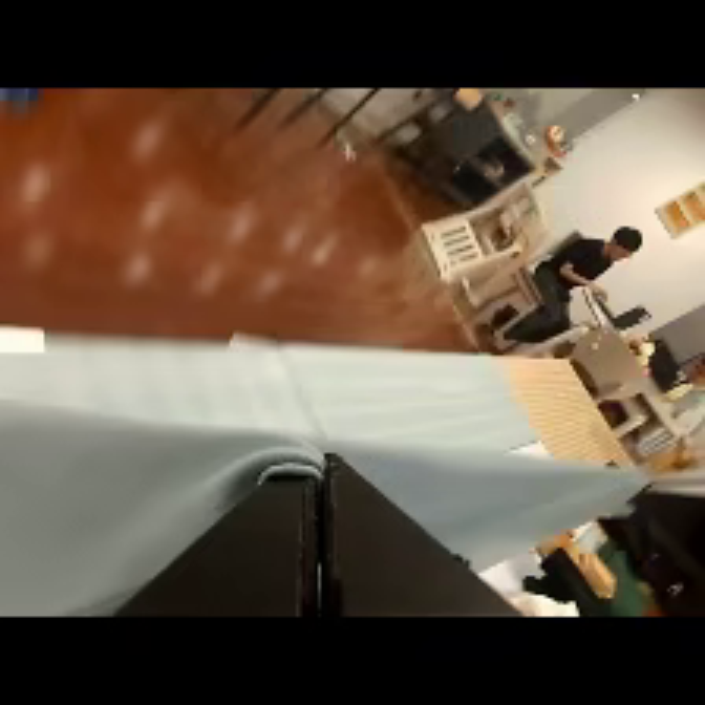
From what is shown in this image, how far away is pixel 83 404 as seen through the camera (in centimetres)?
69.5
